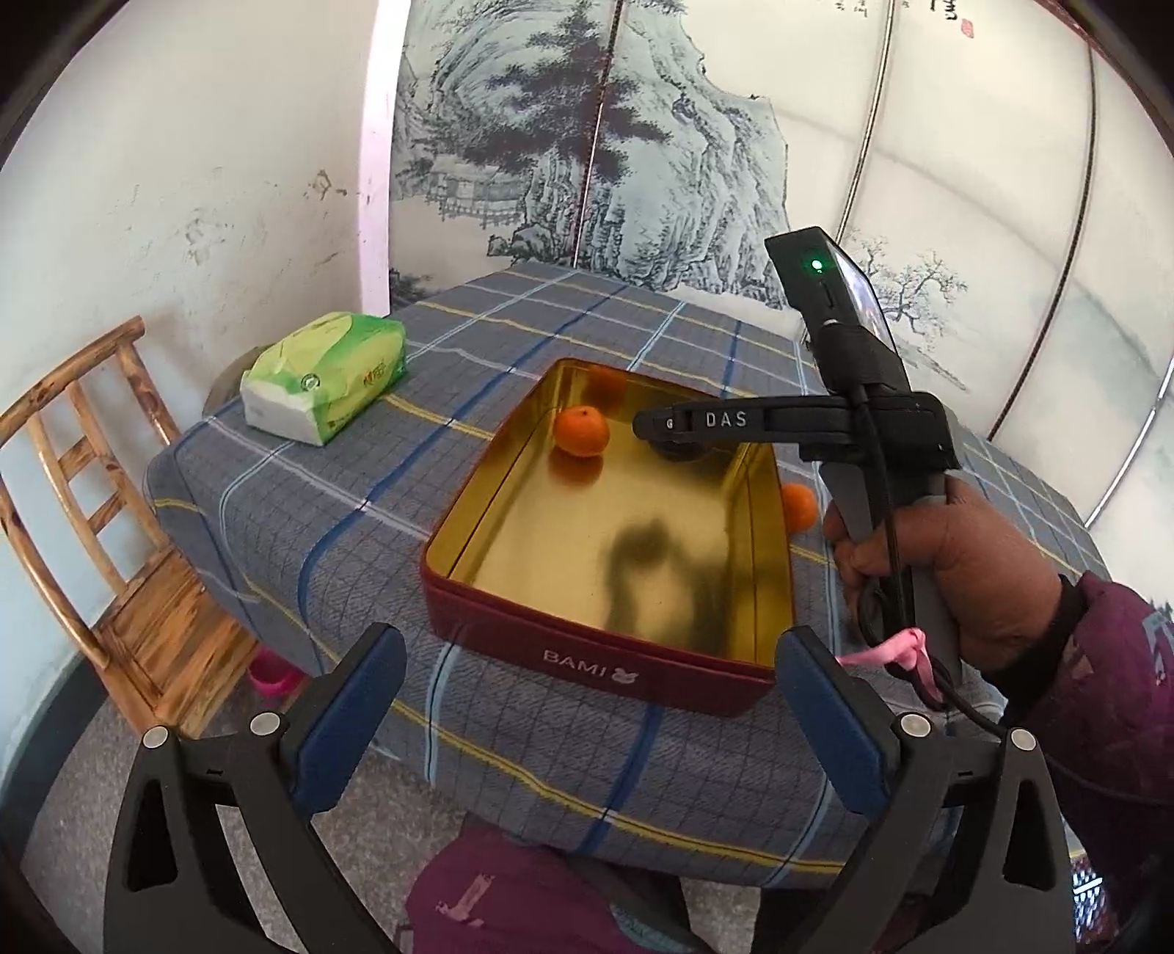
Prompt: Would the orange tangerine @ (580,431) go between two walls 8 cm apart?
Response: Yes.

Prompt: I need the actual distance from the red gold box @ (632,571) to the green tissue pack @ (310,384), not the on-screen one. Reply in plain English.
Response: The distance from the red gold box @ (632,571) to the green tissue pack @ (310,384) is 27.1 cm.

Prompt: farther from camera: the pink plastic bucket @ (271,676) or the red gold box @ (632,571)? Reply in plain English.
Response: Between the pink plastic bucket @ (271,676) and the red gold box @ (632,571), the object deeper in the scene is the pink plastic bucket.

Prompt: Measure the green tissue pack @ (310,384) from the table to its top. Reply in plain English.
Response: As it sits, the green tissue pack @ (310,384) is 6.6 cm tall.

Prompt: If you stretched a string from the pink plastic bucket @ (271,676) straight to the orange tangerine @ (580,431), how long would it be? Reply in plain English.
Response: Measured in 3D, the distance from the pink plastic bucket @ (271,676) to the orange tangerine @ (580,431) is 81.8 cm.

